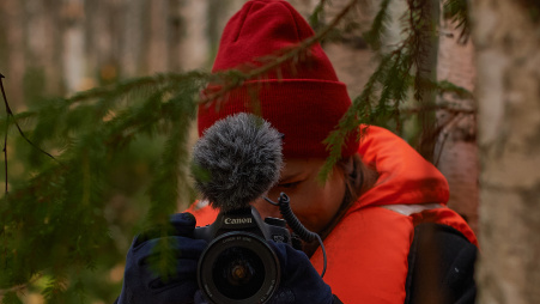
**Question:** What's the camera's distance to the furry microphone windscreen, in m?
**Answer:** 1.050 m.

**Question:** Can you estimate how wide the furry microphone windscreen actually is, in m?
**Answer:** 0.098 m.

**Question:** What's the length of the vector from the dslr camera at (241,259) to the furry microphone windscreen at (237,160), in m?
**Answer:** 0.112 m.

